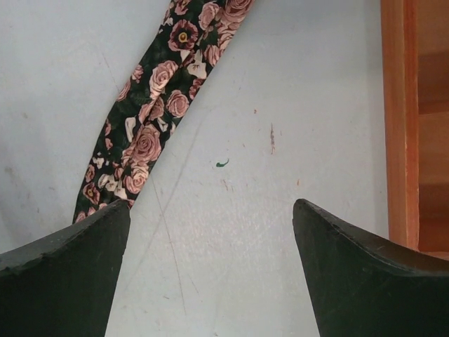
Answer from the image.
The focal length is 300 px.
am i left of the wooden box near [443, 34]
yes
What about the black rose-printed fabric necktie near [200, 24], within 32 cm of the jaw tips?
yes
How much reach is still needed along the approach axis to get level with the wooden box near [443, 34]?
9.9 cm
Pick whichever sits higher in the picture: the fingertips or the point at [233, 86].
the point at [233, 86]
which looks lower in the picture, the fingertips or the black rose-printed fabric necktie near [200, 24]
the fingertips
